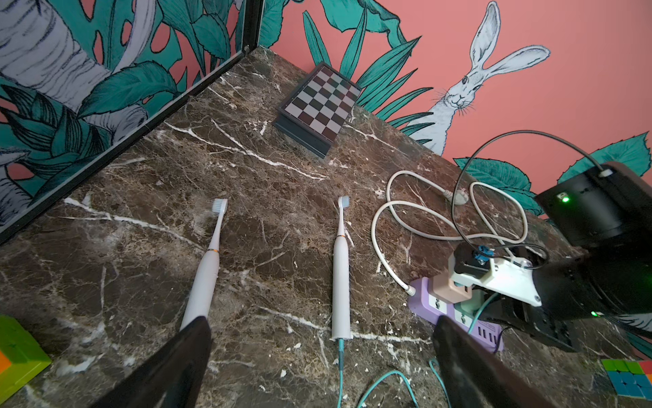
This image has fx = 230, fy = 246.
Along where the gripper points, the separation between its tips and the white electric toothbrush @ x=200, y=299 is 11.6 centimetres.
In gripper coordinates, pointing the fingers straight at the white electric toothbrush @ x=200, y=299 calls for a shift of 13.2 centimetres left and 12.0 centimetres down.
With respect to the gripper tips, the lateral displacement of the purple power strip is 15.5 centimetres right.
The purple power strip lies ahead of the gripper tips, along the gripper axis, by 17.9 centimetres.
